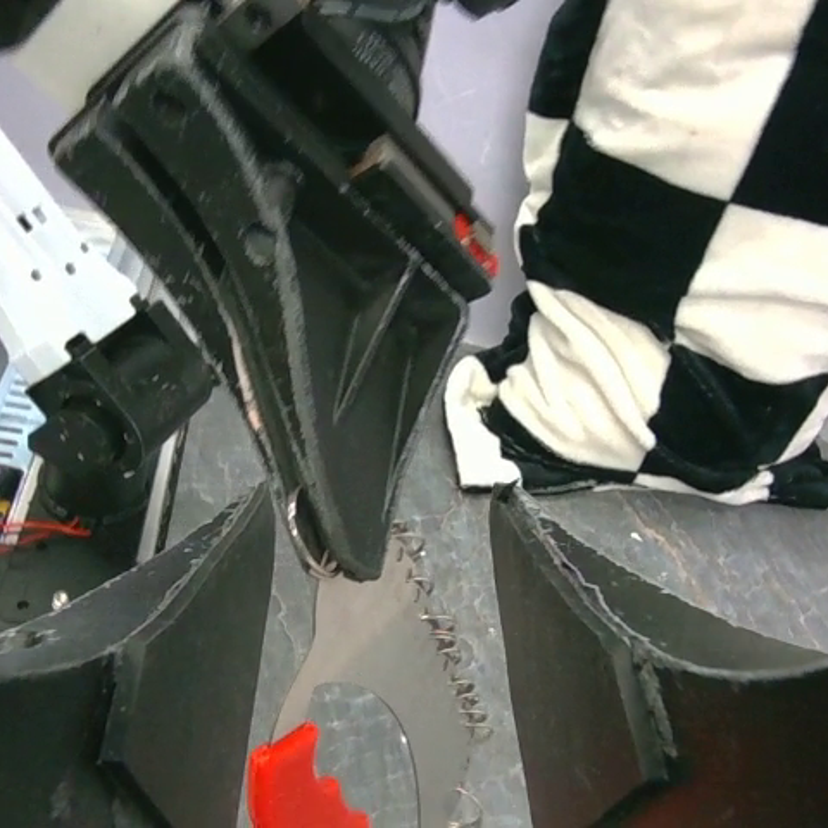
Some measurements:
lateral gap to the black-and-white checked cushion located at (699, 257): 21 cm to the right
tool tip to the red tag located at (309, 785): 7 cm
end effector to the black-and-white checked cushion located at (699, 257) axial: 32 cm
